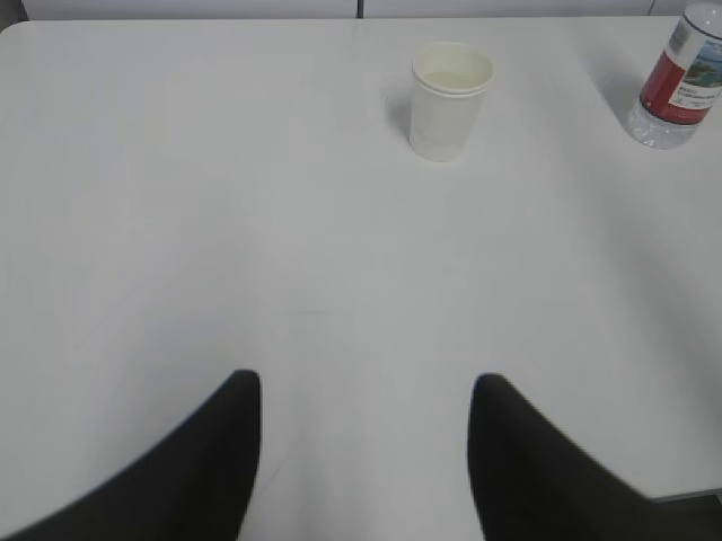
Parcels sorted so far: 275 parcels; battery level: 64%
**Question:** the depth at the point at <93, 482>?
**Answer:** 32.3 centimetres

**Question:** I'd like the distance from the camera to the small white paper cup near <449, 100>.
**Answer:** 45.6 centimetres

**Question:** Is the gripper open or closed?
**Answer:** The gripper is open.

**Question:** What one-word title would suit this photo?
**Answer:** Tabletop

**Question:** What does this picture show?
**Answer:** A white cup and a clear bottle with a red label stand on a white surface, with two dark gripper fingers at the bottom edge.

**Question:** distance between the small white paper cup near <449, 100> and the point at <244, 240>?
**Answer:** 20.2 centimetres

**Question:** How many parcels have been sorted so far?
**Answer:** 275 parcels

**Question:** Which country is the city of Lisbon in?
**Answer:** Portugal

